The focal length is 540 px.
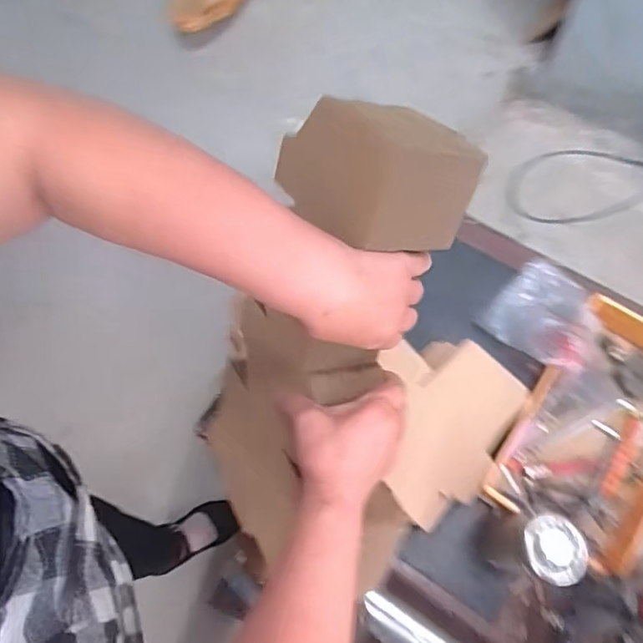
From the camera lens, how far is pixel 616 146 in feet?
6.376

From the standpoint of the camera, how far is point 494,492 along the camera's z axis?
0.768m

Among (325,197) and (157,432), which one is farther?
(157,432)

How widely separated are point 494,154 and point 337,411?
1.990 meters

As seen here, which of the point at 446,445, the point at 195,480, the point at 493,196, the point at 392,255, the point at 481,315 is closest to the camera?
the point at 392,255

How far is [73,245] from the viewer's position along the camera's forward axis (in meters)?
1.355

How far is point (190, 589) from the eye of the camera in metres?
1.225

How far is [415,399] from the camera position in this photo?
82.2 centimetres

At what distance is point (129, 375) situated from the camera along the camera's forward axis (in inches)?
56.20

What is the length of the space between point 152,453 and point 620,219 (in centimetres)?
155.3

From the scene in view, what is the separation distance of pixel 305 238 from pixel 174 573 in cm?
114.2

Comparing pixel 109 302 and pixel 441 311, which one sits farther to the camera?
pixel 109 302

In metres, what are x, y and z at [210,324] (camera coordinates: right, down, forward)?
(-0.291, 0.008, 1.410)

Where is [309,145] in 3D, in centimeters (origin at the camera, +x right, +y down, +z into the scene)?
(-1.1, -16.6, 50.5)

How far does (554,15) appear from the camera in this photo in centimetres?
218.4

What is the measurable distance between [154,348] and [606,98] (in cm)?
184.6

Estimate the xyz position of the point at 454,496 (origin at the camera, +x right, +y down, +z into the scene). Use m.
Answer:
(0.192, 0.252, 0.771)

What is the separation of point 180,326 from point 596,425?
99.8 centimetres

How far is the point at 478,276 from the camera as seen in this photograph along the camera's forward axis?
1005 mm

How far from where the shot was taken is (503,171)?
6.866 ft

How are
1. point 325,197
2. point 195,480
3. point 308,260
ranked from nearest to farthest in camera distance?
point 308,260
point 325,197
point 195,480

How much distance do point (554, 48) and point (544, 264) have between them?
1.582m

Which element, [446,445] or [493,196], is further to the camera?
[493,196]
